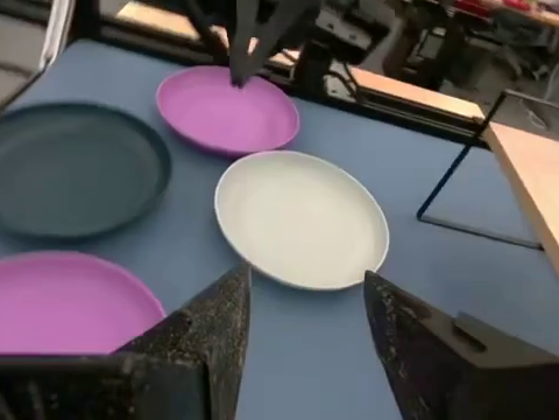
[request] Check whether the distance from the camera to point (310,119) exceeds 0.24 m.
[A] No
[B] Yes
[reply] [B]
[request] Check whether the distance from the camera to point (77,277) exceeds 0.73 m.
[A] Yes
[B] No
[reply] [B]
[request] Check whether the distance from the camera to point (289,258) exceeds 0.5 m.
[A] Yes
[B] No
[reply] [B]
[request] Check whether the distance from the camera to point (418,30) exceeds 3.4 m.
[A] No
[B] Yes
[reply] [A]
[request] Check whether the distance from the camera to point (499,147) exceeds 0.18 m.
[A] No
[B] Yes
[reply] [B]
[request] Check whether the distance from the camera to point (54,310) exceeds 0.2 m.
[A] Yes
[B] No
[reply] [A]
